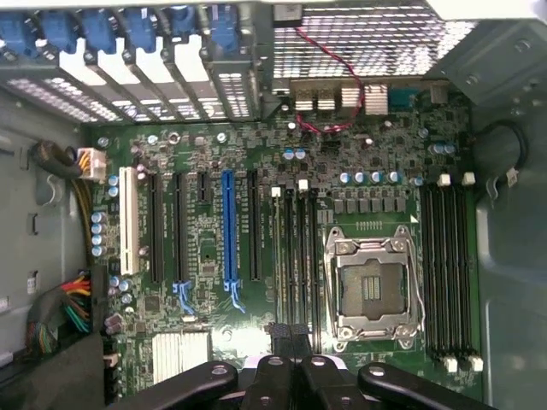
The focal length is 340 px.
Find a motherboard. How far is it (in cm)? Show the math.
Pixel: (234, 230)
Endpoints: (104, 264), (476, 247)
Size in pixels = √((476 - 104)² + (264 - 247)²) = 372 px
True size ≈ 31.6 cm
Distance from the camera = focal length · true size / size in pixels = 340 · 31.6 / 372 = 28.9 cm
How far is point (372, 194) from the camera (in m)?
0.286
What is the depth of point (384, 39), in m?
0.199
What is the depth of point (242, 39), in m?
0.178
